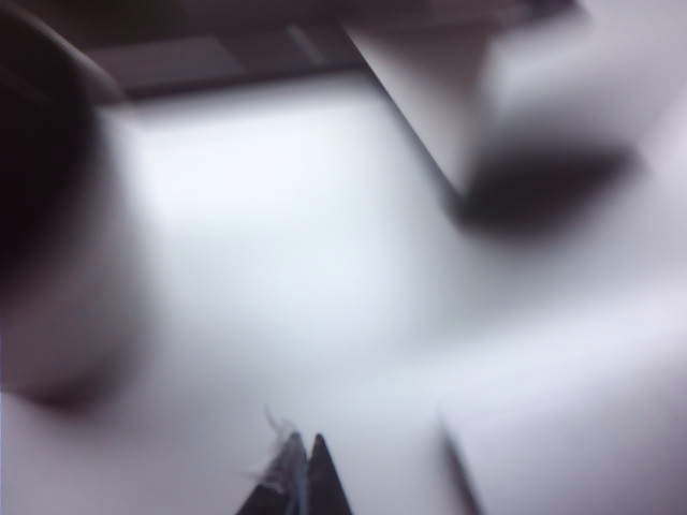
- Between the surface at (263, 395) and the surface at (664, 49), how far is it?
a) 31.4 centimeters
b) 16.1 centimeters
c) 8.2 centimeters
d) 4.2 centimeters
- a
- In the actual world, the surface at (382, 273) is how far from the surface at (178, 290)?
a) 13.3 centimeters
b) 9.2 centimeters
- a
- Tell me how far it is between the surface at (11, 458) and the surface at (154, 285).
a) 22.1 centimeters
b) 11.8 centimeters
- b
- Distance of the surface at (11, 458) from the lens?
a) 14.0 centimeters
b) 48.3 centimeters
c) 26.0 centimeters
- c
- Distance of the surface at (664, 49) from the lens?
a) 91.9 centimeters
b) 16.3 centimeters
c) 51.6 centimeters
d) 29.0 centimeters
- d
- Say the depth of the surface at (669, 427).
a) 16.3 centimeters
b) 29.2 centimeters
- b
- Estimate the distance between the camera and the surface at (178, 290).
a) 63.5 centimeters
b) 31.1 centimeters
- b
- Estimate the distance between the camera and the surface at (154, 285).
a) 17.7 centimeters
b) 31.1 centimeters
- b
